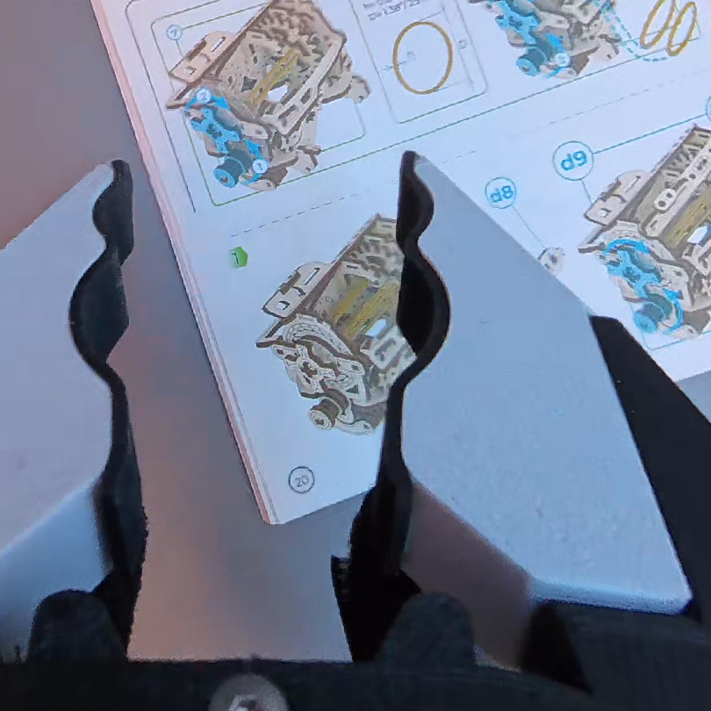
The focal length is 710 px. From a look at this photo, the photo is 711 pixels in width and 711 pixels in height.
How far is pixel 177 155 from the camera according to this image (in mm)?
168

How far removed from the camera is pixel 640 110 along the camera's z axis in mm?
183

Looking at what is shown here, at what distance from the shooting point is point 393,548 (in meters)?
0.085

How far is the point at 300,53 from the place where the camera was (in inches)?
6.70

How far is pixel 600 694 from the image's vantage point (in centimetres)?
6.3

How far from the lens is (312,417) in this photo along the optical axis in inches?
7.16
